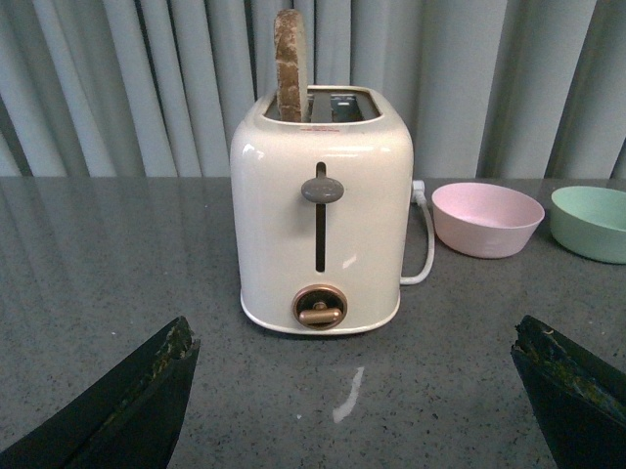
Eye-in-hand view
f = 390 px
1. How much reach is still needed along the approach axis to get level with the cream toaster at pixel (324,214), in mm? Answer in JSON.
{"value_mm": 141}
2. How much more forward travel do the fingers need to be level with the bread slice at pixel (290,63), in mm? Answer in JSON.
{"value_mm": 235}
3. How should I move — left/right, up/down — so the gripper aims at the bread slice at pixel (290,63), in mm? Answer in JSON. Positive means left and down.
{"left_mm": 27, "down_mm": -36}
4. How big is the sideways gap from the hand to the cream toaster at pixel (324,214), and which way, in mm? Answer in JSON. Use signs: + is left.
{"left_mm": 3}
